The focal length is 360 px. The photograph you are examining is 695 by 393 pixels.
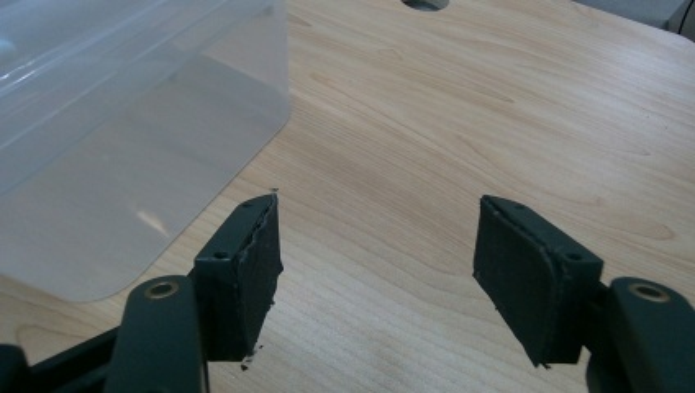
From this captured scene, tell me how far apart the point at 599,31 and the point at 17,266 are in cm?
44.6

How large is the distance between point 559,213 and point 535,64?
5.80 inches

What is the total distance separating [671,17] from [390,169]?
1924 mm

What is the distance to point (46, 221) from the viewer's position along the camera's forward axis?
12.5 centimetres

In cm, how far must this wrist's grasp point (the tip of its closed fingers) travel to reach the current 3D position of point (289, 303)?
8.7

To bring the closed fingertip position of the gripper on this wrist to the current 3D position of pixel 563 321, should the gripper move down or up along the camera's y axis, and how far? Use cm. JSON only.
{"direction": "down", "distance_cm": 1.9}

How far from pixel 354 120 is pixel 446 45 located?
4.84 inches

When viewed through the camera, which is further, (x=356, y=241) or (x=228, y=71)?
(x=356, y=241)

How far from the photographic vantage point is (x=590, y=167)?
0.779 ft

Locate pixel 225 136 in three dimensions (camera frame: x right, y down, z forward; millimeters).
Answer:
(-64, -32, 189)

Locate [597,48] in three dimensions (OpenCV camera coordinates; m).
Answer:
(0.223, -0.132, 0.314)

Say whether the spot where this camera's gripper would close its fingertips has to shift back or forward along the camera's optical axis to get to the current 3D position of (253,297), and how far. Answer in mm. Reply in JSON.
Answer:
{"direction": "back", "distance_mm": 37}

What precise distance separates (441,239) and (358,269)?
0.168 feet

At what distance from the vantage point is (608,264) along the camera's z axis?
19.9 cm

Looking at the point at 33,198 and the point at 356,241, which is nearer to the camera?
the point at 33,198

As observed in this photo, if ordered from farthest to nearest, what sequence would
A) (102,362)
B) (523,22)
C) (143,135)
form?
(523,22), (143,135), (102,362)

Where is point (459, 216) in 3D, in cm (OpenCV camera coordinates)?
(6.7, 1.2, 21.0)

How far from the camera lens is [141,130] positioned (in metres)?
0.138

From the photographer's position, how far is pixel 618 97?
0.916ft

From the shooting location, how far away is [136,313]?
59 mm

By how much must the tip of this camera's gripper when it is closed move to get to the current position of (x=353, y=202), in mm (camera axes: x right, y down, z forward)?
(-5, -3, 99)

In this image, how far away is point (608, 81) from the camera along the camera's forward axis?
290 millimetres

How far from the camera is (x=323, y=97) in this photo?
0.258m

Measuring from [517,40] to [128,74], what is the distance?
31.3 centimetres

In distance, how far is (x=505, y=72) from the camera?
287 mm

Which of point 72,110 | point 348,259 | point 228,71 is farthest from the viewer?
point 348,259

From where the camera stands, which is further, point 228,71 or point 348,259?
point 348,259
